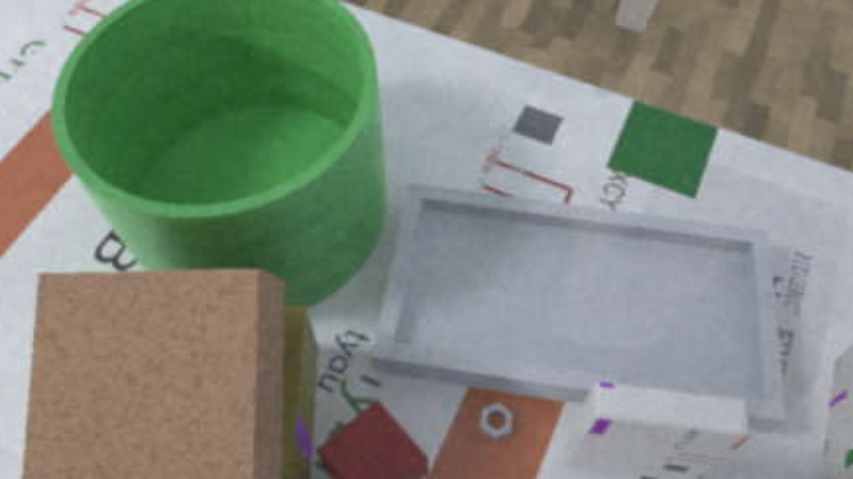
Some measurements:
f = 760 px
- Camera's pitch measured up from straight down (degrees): 30°
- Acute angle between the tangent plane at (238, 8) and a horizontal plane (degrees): 90°
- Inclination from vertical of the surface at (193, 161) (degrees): 90°
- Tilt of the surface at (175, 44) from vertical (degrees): 0°
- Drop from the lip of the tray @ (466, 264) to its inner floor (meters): 0.008m
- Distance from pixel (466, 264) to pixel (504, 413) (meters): 0.055m
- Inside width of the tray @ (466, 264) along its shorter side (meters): 0.057m
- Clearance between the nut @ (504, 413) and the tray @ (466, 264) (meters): 0.006m
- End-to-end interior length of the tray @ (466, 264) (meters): 0.119m
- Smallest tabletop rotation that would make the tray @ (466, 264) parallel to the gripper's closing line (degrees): 10°
